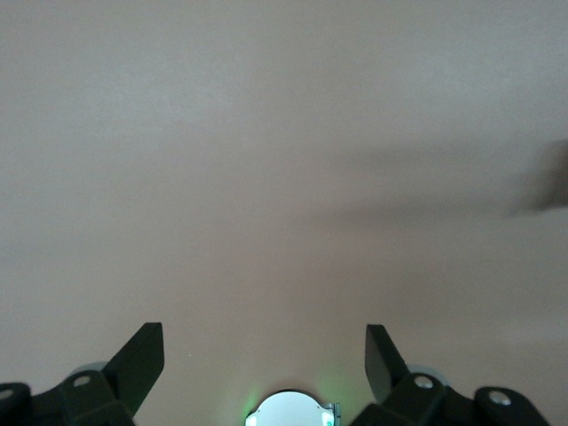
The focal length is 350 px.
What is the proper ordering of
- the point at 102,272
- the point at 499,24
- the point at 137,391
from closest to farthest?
the point at 137,391 < the point at 499,24 < the point at 102,272

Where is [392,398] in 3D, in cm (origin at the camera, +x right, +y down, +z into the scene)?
(3.1, 5.3, 9.9)

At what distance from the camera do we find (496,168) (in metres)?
0.516

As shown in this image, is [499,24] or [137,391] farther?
[499,24]

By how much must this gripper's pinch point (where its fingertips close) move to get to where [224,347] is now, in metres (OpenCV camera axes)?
(-0.101, 0.173, 0.453)

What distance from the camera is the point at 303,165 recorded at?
506 mm

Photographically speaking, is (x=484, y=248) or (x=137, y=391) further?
(x=484, y=248)

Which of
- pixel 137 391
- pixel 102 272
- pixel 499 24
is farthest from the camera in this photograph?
pixel 102 272

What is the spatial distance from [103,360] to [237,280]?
295 mm

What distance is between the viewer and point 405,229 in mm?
544

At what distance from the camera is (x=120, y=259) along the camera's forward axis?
0.561 metres

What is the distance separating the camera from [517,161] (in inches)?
20.17

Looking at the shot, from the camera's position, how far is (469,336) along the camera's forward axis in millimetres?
598

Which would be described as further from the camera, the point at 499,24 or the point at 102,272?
the point at 102,272

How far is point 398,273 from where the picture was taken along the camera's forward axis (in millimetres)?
567

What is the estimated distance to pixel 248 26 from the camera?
0.455 m

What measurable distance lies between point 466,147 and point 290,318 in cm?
39.1

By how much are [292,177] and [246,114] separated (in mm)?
111

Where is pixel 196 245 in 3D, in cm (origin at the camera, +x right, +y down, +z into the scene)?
(-14.5, 4.6, 55.3)

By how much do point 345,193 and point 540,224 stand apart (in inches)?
12.60

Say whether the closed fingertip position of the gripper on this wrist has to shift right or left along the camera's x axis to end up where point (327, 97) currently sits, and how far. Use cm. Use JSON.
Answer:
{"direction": "right", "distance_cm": 6.6}

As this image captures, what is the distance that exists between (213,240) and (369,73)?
1.113 ft

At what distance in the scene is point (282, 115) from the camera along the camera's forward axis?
1.583 ft

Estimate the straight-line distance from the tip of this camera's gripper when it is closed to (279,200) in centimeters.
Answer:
37.1

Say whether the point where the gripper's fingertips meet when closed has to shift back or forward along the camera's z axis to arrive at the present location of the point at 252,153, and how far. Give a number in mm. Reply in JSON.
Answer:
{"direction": "forward", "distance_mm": 336}

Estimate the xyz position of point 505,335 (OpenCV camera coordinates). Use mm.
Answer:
(383, 207, 596)

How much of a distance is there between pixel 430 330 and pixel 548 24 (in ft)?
1.593
